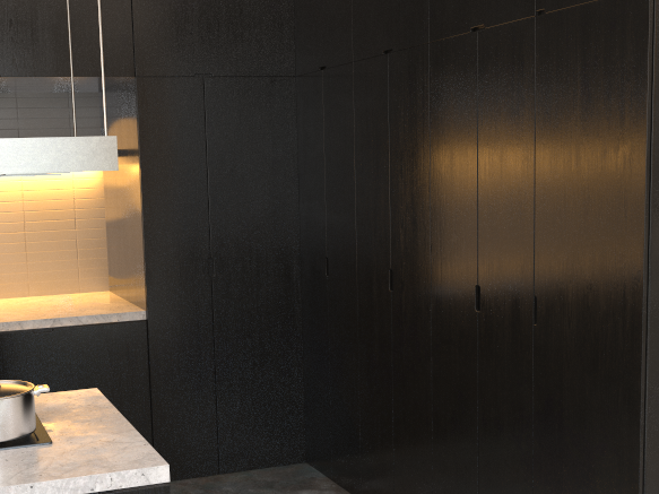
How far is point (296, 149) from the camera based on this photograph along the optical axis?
555 centimetres

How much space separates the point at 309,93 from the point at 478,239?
1.79m

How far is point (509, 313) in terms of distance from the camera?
147 inches

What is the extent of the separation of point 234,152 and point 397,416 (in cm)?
172

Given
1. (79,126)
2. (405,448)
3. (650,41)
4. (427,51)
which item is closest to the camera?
(650,41)

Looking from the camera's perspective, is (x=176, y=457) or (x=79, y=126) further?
(x=79, y=126)

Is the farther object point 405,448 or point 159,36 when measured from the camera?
point 159,36

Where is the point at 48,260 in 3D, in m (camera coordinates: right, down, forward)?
(-1.72, 0.08, 6.03)

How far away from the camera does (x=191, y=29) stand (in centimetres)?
527

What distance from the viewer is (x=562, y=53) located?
3389mm

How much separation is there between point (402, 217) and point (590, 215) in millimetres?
1283

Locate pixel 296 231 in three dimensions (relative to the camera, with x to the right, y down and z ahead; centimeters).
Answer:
(-18, -9, 558)

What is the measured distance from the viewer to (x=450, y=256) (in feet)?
13.5

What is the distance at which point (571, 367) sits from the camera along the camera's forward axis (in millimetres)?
3415

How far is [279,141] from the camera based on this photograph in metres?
5.51

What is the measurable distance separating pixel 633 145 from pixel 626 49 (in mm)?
287

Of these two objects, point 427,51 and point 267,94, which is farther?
point 267,94

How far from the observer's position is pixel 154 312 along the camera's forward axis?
528cm

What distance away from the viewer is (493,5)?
374cm

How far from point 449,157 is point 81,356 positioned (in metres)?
2.26

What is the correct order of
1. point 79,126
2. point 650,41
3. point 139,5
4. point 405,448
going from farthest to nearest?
point 79,126 > point 139,5 > point 405,448 > point 650,41

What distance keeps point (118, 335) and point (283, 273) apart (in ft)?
3.21

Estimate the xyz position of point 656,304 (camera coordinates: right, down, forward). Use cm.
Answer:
(98, 18, 310)
